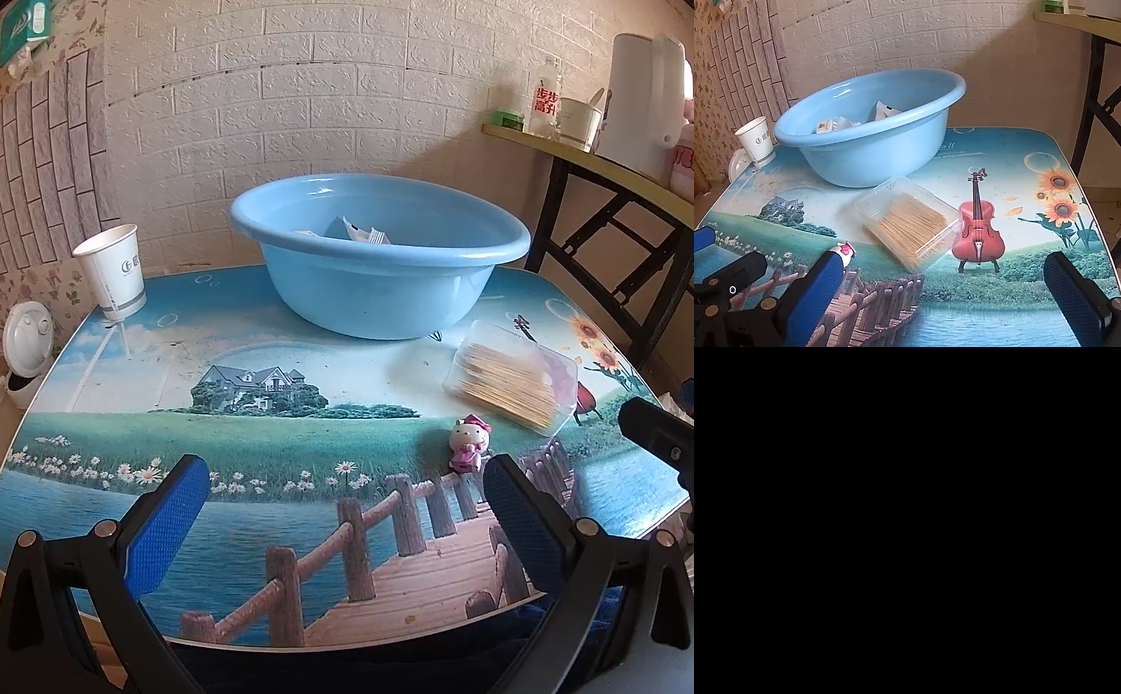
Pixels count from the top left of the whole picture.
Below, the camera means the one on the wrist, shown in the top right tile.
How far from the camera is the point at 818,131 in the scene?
0.30 metres

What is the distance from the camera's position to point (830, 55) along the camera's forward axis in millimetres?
753

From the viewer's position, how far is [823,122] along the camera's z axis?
32.1 centimetres

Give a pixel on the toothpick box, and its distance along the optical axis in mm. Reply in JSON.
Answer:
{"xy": [910, 221], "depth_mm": 219}

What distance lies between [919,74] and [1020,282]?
33.7 centimetres

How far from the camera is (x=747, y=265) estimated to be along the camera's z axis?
0.12 meters

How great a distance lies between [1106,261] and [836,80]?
903 millimetres

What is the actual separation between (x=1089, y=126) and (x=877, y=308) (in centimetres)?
72.0

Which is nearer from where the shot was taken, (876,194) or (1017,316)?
(1017,316)

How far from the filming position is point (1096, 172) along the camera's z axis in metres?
0.74

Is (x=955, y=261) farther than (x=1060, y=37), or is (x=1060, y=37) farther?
(x=1060, y=37)

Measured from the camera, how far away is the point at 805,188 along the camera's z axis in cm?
31.7

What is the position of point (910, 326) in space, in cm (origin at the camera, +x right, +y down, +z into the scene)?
(-0.2, 10.9, 14.6)

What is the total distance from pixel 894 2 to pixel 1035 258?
745 mm

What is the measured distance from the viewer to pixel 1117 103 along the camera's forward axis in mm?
389

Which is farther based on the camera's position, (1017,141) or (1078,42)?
(1078,42)

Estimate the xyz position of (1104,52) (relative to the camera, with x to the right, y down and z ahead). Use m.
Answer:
(0.503, -0.336, 0.407)

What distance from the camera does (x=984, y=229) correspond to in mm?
206
